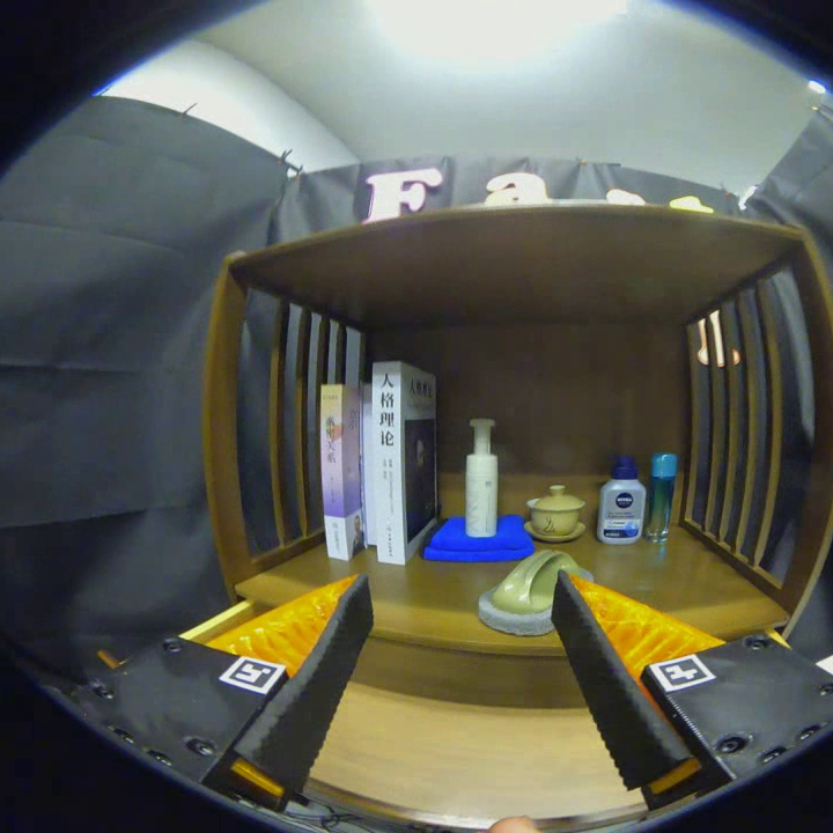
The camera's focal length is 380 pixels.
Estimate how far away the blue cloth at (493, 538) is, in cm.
47.1
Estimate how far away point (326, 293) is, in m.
0.416
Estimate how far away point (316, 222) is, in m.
1.032
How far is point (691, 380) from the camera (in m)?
0.524
